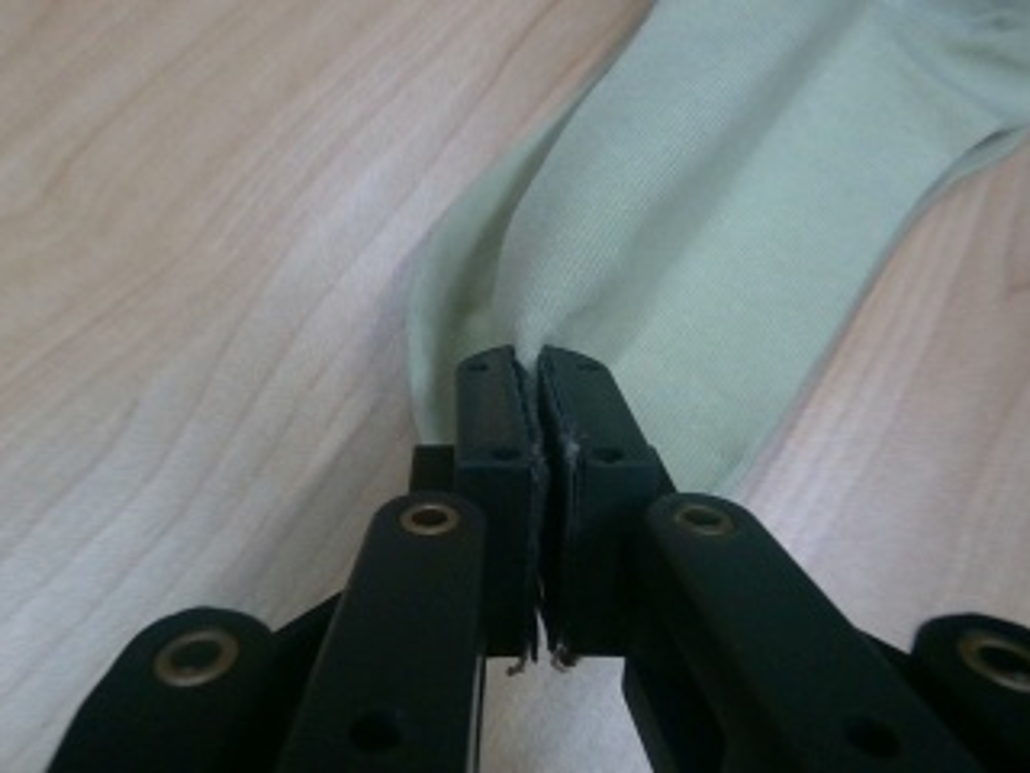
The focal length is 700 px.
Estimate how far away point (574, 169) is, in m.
0.130
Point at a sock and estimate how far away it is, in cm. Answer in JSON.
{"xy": [671, 239], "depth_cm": 13.9}
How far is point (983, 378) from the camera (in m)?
0.146
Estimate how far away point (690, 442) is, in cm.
12.4
